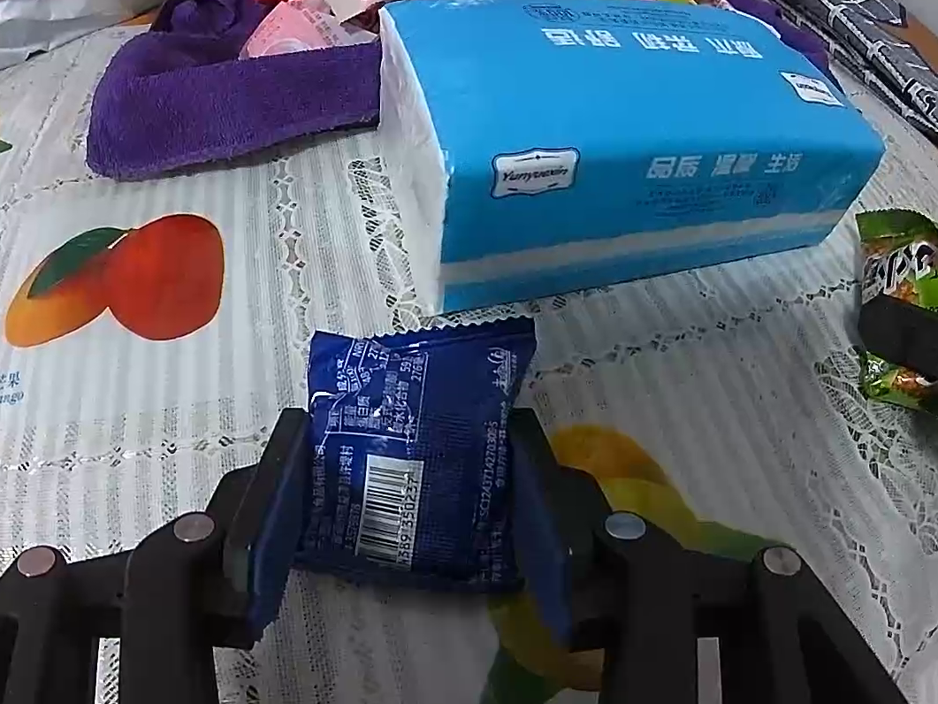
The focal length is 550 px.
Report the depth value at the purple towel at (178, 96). Approx. 0.169 meters.
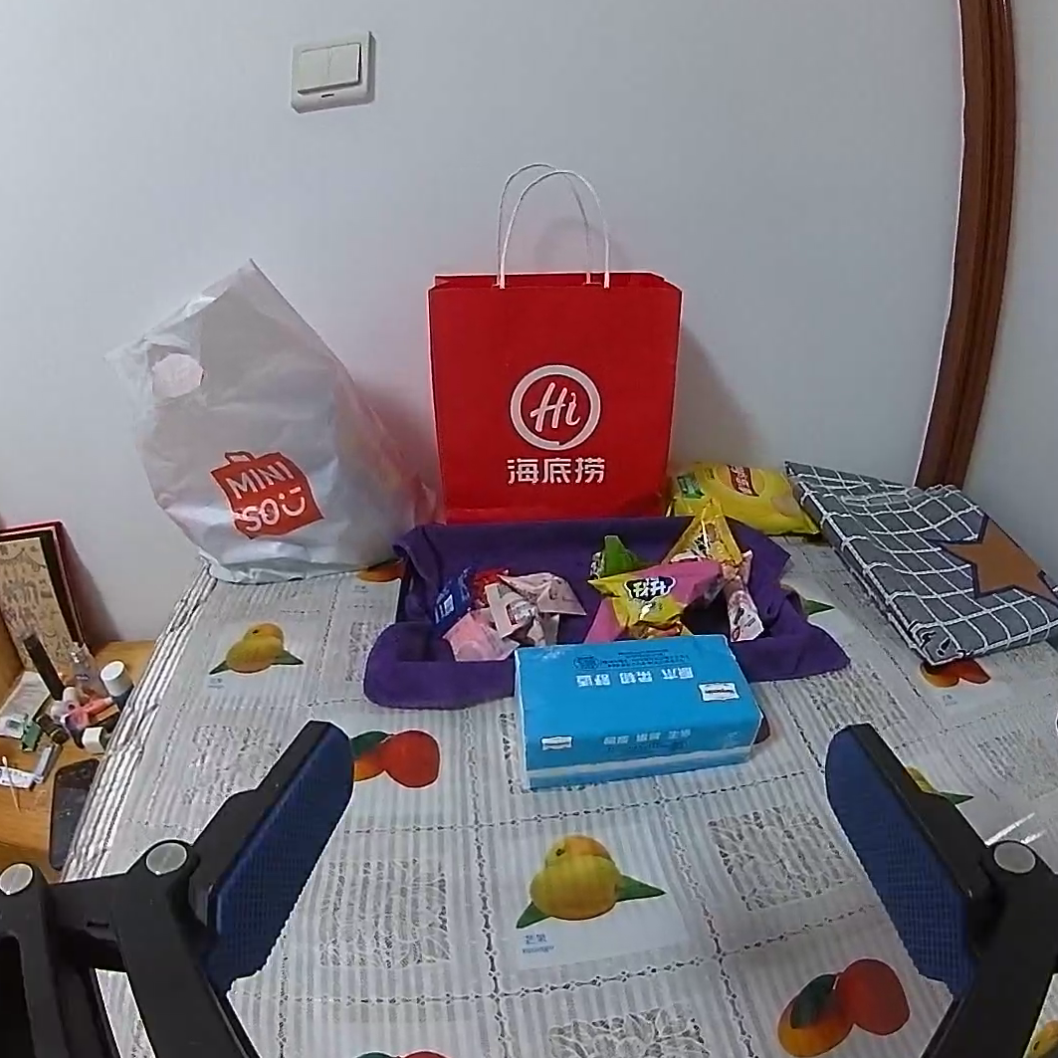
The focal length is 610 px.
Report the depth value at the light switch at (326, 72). Approx. 0.437 meters.
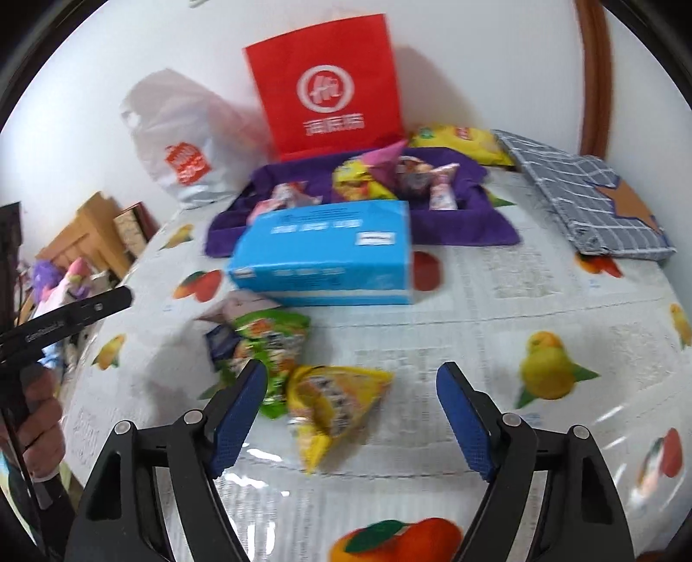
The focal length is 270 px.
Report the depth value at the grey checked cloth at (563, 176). Approx. 0.308 meters.
